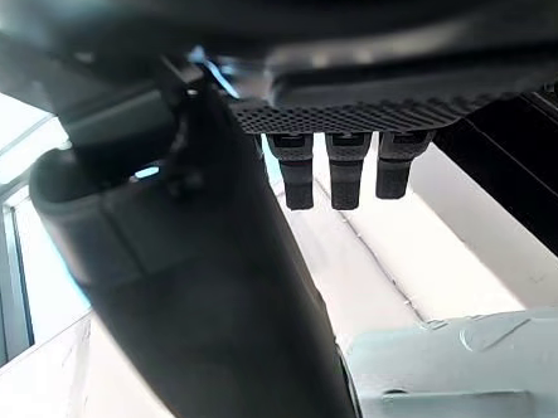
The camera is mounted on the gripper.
Judging from the image, how far is pixel (457, 407) from pixel (357, 110) in cm? Roughly is fine. Write numbers in words.
nine centimetres

Which one is closer to the lens, pixel (503, 265) or pixel (344, 365), in this image?
pixel (344, 365)

Find the distance between pixel (102, 292) and the camera. I need it in cm. Roughly is fine. Write numbers in words.
five centimetres

What's the distance to pixel (415, 137) from the camera position in cm? Roughly is fine. Write numbers in words.
thirteen centimetres

More than 10 centimetres between the camera and pixel (357, 110)? Yes or no?
no

